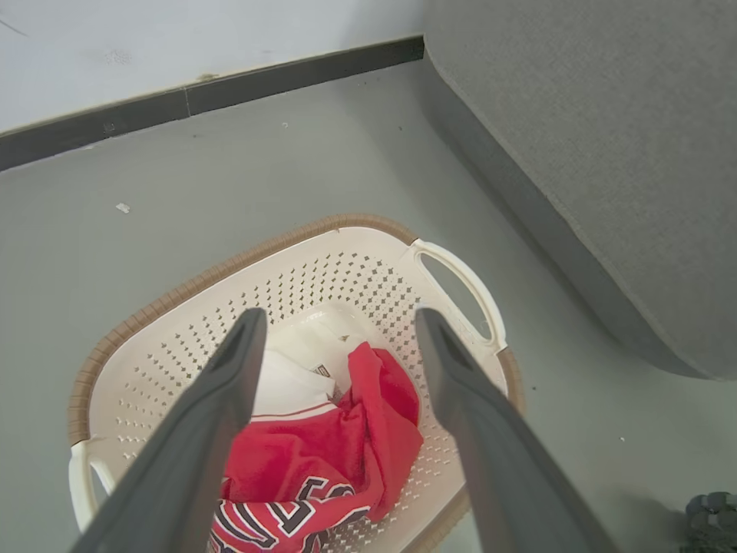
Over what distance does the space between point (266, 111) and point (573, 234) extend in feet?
1.487

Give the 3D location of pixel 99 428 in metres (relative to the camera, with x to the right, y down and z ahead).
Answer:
(-0.172, 0.098, 0.222)

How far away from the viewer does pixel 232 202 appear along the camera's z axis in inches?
18.80

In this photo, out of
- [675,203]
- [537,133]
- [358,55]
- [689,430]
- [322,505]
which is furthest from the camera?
[358,55]

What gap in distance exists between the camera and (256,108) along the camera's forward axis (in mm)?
561

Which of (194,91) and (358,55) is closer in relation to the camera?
(194,91)

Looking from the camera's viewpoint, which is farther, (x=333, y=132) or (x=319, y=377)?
(x=333, y=132)

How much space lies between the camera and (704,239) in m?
0.327

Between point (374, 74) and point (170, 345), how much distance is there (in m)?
0.572

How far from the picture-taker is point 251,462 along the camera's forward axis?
10.57 inches

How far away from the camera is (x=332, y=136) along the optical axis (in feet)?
1.911

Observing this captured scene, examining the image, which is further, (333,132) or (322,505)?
(333,132)

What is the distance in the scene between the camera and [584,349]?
1.645 feet

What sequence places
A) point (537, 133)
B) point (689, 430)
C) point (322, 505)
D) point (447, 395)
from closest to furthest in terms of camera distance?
point (447, 395) → point (322, 505) → point (537, 133) → point (689, 430)

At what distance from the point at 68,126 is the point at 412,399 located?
0.503 meters

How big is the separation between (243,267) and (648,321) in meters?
0.401

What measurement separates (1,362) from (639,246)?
627 millimetres

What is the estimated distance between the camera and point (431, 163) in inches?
23.72

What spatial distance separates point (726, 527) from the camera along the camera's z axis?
1.081ft

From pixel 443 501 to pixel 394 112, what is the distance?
0.581 m

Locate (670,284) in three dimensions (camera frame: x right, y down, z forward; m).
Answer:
(0.288, 0.008, 0.358)

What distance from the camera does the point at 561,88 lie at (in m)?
0.381

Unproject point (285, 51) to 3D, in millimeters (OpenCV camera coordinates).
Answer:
(-112, -309, 513)
